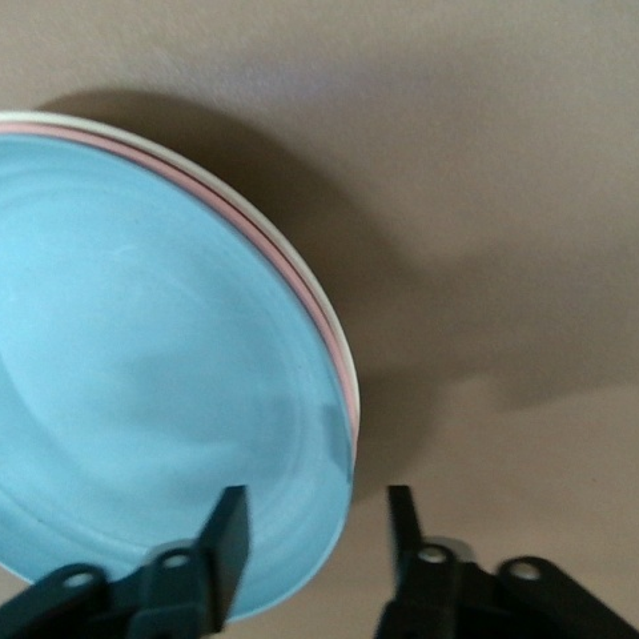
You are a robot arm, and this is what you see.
Must the jaws be moved left so they line up with the beige plate at pixel (x=265, y=226)? Answer: Yes.
I'm teleoperating. How do I nudge the gripper in its own frame to get to the pink plate at pixel (x=322, y=320)? A rough figure will do. Answer: 0.00 m right, 0.06 m up and 0.01 m back.
In this camera frame, is the beige plate at pixel (x=265, y=226) above or below where the gripper is pointing, i.e. should it move up or down? Answer: Up.
